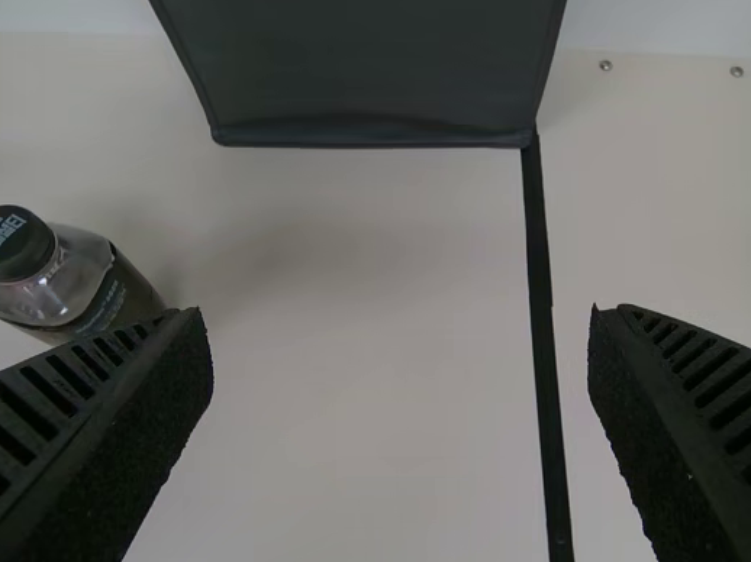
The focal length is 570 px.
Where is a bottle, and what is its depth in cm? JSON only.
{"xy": [60, 283], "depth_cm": 31.9}
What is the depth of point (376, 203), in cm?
50.7
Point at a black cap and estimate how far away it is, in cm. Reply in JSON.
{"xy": [15, 244], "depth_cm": 29.5}
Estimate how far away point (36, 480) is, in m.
0.07
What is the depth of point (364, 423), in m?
0.43
